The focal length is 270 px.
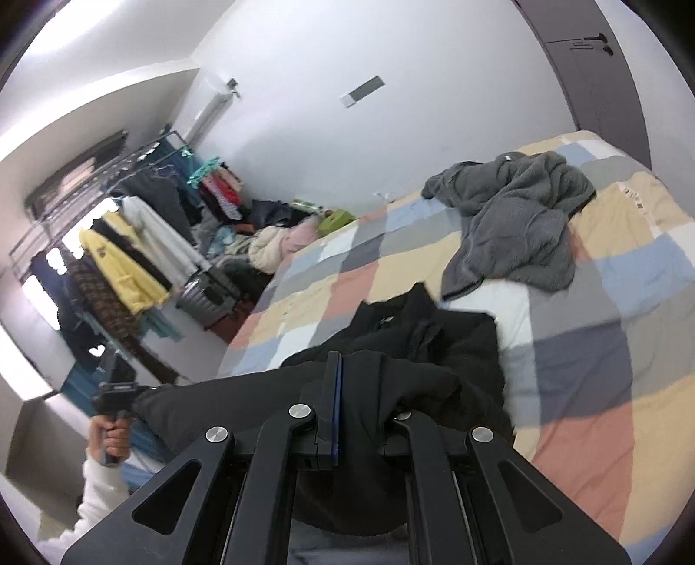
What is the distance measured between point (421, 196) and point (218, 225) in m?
1.826

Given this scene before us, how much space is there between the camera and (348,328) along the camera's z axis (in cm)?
65.0

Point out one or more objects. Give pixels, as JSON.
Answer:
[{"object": "black jacket", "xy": [434, 348]}, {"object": "checked bed", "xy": [608, 348]}]

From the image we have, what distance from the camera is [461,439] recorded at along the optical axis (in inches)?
2.81

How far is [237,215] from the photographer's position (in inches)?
76.67

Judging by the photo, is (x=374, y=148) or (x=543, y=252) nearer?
(x=543, y=252)

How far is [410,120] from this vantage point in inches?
61.07

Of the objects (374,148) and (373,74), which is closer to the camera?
(373,74)

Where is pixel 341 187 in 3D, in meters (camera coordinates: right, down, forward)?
(-0.030, -0.842, 2.077)

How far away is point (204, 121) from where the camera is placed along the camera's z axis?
5.794 ft

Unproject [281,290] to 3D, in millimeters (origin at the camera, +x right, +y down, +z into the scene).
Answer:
(-301, 0, 1243)

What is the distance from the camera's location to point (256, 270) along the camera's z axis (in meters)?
2.210

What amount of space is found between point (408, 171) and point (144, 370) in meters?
2.317

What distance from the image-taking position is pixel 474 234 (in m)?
0.587

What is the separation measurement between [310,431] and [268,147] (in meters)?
2.336

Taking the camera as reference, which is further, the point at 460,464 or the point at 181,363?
the point at 181,363

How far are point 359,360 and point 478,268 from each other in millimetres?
510

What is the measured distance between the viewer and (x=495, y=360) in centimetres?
36.3
